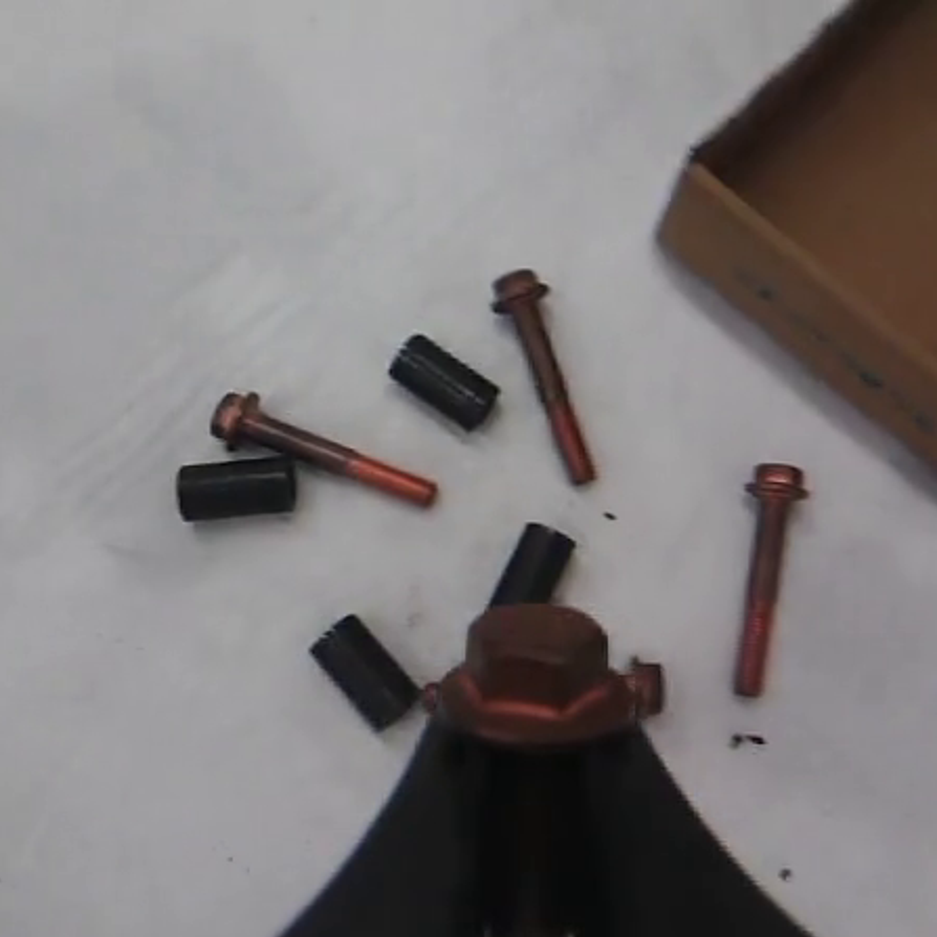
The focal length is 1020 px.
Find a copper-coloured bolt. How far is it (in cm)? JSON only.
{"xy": [776, 487], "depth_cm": 32.1}
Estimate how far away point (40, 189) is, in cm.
34.2
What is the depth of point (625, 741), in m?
0.10
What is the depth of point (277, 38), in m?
0.35
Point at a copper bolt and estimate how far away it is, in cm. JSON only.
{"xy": [520, 292], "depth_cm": 32.9}
